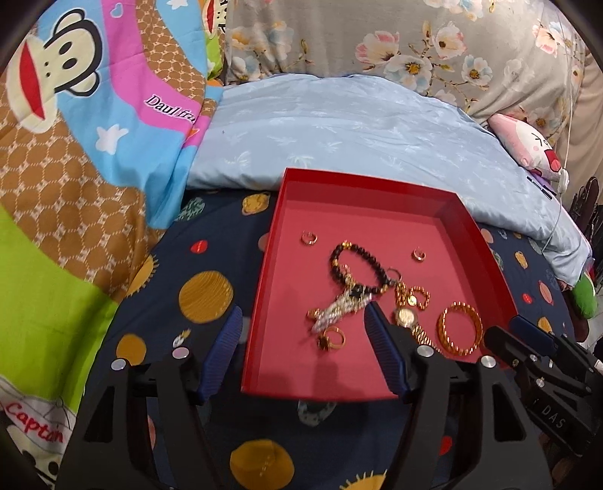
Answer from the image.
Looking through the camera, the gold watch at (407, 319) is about 7.4 inches away.
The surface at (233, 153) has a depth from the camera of 12.2 inches.
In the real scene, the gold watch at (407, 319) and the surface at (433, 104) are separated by 38.5 inches, point to point.
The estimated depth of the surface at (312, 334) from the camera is 7.2 inches.
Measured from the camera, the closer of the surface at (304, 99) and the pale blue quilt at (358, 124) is the pale blue quilt at (358, 124).
